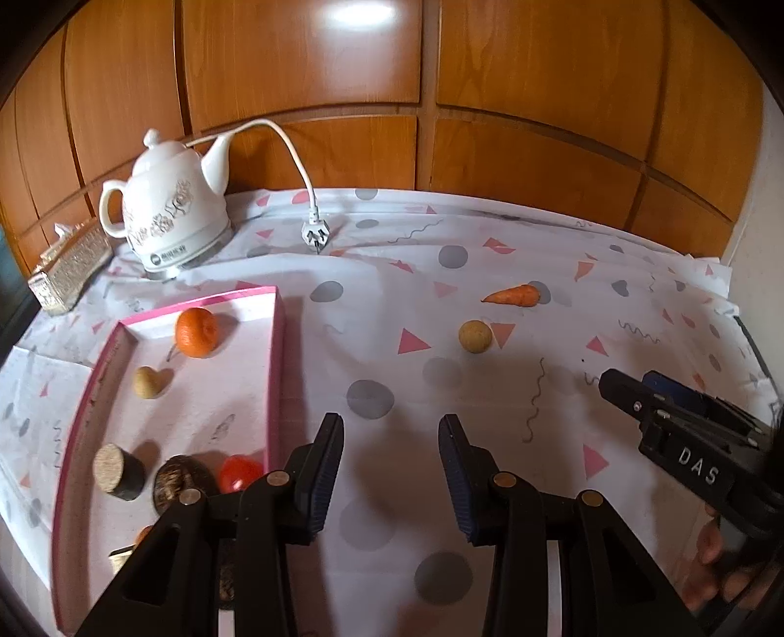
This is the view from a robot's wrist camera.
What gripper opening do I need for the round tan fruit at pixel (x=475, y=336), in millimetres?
Approximately 27 millimetres.

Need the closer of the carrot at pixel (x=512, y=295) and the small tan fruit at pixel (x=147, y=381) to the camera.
The small tan fruit.

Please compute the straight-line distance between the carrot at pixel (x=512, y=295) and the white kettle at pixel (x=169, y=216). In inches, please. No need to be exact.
Approximately 15 inches.

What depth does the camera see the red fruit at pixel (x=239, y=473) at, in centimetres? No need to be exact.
Approximately 13 centimetres.

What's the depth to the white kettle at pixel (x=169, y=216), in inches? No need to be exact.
Approximately 10 inches.

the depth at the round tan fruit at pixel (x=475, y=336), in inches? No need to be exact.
Approximately 9 inches.

